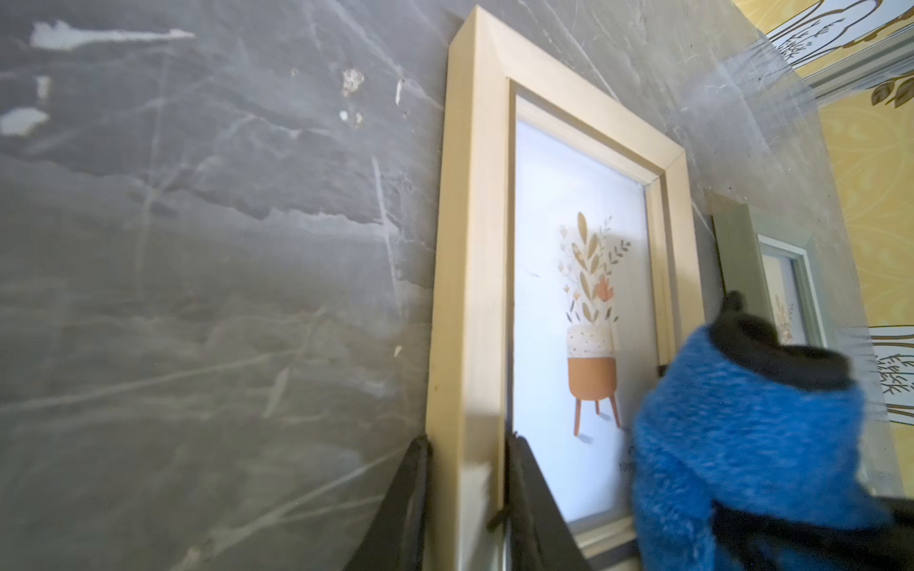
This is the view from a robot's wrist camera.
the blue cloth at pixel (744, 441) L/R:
right
